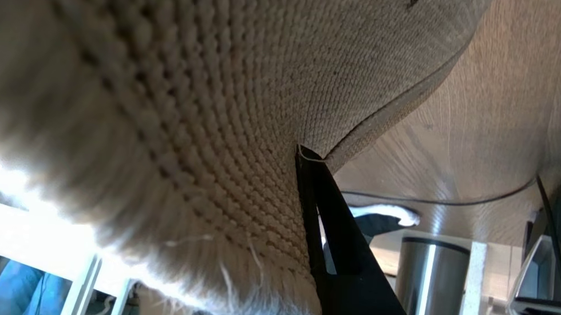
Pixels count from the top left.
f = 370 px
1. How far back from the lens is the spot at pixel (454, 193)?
80.9 centimetres from the camera.
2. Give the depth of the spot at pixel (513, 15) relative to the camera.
It's 35.0 centimetres away.
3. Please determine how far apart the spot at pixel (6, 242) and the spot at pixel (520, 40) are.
Roughly 126.8 centimetres.
